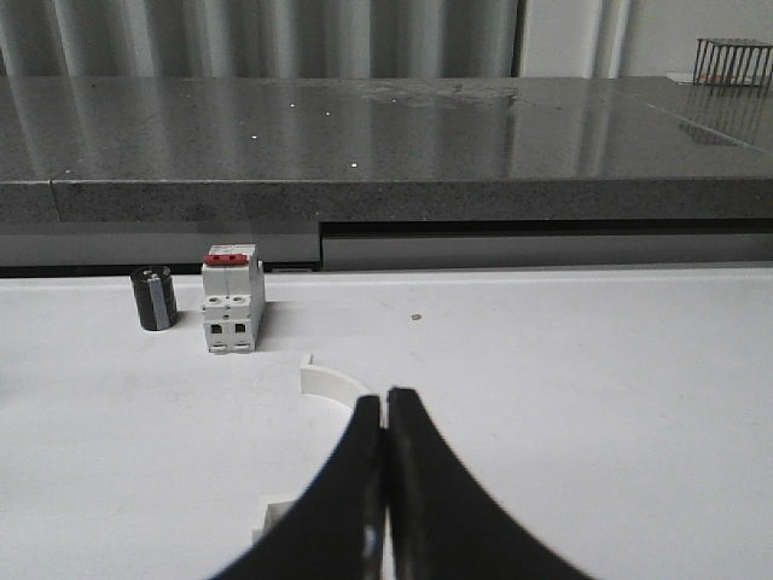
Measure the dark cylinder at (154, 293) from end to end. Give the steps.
Actual size ~ 5.1 cm
Opposite edges: (148, 266), (162, 329)
Size in pixels = sqrt((162 - 148)**2 + (329 - 266)**2) = 65 px
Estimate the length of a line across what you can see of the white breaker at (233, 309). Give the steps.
Actual size ~ 8.0 cm
Opposite edges: (233, 245), (233, 351)
Size in pixels = 351 - 245 = 106 px
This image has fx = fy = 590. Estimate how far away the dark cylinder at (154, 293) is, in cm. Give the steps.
Depth = focal length * actual size / size in pixels = 590 * 5.1 / 65 = 46.3 cm
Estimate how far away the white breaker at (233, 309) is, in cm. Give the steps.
Depth = focal length * actual size / size in pixels = 590 * 8.0 / 106 = 44.5 cm
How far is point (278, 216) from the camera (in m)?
0.533
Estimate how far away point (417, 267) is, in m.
0.580
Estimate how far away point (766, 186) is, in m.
0.540
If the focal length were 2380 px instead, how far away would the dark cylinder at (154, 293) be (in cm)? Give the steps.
Depth = focal length * actual size / size in pixels = 2380 * 5.1 / 65 = 186.7 cm
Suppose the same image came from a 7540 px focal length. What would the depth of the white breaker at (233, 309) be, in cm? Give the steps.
Depth = focal length * actual size / size in pixels = 7540 * 8.0 / 106 = 569.1 cm
